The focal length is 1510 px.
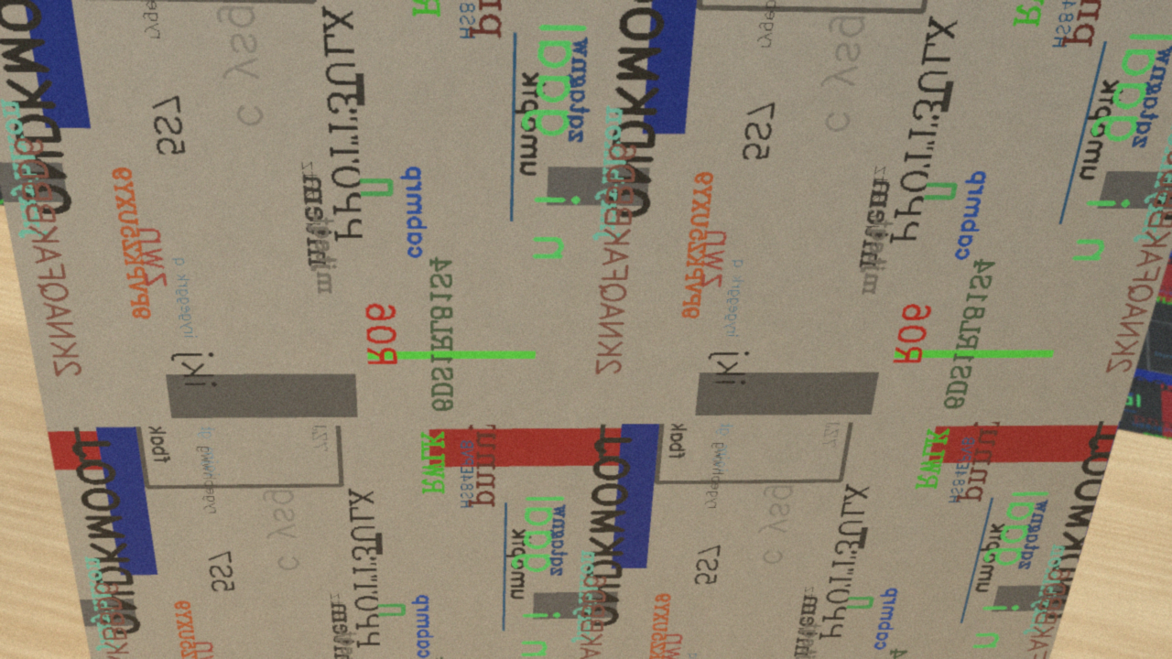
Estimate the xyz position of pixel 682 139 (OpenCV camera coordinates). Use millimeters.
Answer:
(13, -26, 207)

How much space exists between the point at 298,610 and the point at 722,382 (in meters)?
0.08

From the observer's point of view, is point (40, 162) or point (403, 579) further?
point (403, 579)

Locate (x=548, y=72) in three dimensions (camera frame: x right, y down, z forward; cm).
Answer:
(-0.5, -3.4, 20.0)

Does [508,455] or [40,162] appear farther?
[508,455]

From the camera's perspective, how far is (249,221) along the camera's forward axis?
209mm

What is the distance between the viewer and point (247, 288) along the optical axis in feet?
0.71

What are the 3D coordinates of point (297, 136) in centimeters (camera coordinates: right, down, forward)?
(-3.9, -2.6, 20.3)

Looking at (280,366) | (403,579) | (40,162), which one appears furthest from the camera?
(403,579)

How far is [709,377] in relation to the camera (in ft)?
0.75

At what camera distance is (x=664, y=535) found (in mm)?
247

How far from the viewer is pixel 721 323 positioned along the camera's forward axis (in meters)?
0.22

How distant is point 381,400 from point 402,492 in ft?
0.06

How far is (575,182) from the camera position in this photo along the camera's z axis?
0.688 feet

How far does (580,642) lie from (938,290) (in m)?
0.09

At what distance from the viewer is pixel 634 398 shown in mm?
231

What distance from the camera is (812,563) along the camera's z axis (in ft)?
0.83

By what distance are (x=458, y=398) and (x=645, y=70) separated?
5.9 cm

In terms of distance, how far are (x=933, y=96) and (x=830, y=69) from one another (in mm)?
15

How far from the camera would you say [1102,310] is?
0.23m

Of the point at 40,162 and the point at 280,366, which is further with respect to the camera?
the point at 280,366

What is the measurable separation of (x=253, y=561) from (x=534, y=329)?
0.207ft

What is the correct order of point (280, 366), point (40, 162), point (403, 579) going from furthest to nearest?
point (403, 579) > point (280, 366) > point (40, 162)
